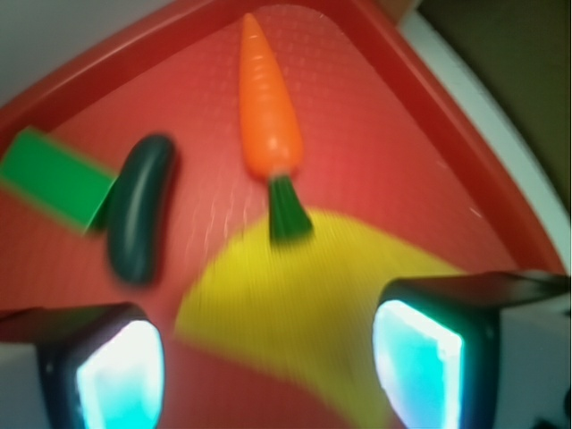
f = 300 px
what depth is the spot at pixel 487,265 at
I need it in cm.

16.0 centimeters

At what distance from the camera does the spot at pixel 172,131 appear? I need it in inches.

6.1 inches

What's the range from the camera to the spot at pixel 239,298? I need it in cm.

13.1 centimeters

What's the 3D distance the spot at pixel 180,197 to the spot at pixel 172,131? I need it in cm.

3.6 centimeters

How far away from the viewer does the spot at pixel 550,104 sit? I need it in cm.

15.2 centimeters

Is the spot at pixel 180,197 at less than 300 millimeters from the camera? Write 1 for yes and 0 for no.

1

